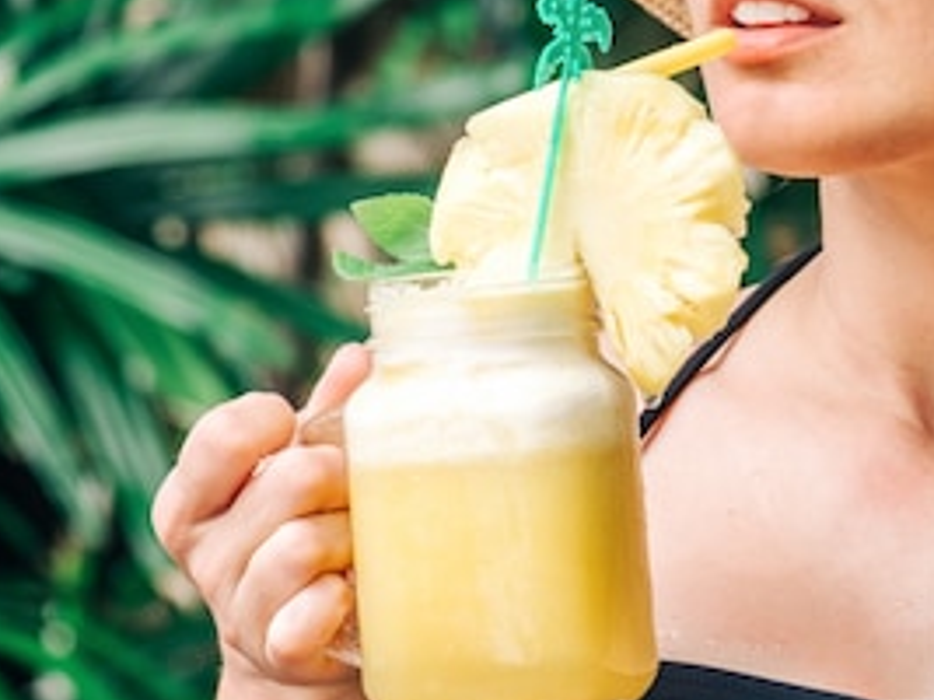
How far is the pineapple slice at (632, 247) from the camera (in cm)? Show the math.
Opposite edges: (468, 120), (738, 298)
Actual span ~ 9.6 cm
Span in pixels = sqrt((738 - 468)**2 + (298 - 120)**2) = 323 px
Focal length ~ 5210 px
Depth = focal length * actual span / span in pixels = 5210 * 9.6 / 323 = 154.8 cm
